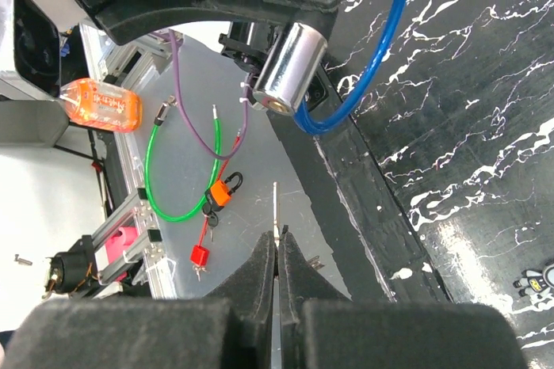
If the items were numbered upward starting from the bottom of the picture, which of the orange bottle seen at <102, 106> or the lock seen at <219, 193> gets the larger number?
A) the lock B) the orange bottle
B) the orange bottle

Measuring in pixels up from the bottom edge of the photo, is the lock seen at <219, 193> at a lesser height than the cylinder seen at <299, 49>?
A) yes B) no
A) yes

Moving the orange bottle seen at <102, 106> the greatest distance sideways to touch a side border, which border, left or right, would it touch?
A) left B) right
B) right

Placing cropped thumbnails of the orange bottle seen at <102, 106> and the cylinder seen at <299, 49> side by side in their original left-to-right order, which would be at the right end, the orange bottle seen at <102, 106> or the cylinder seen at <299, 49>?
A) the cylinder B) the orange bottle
A) the cylinder

